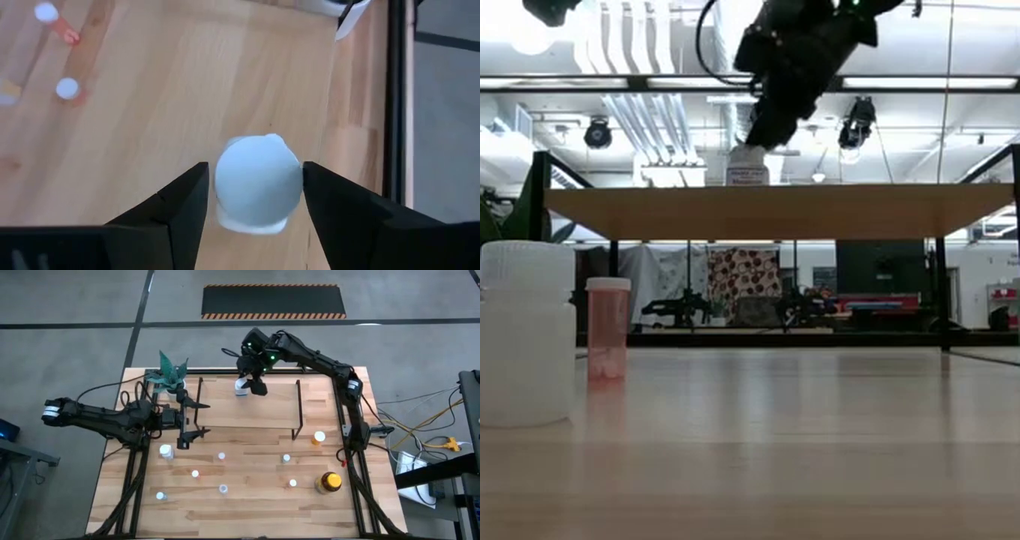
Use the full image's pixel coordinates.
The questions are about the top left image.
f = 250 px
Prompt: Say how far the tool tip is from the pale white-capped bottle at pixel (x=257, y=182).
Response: Looks like 0.7 centimeters.

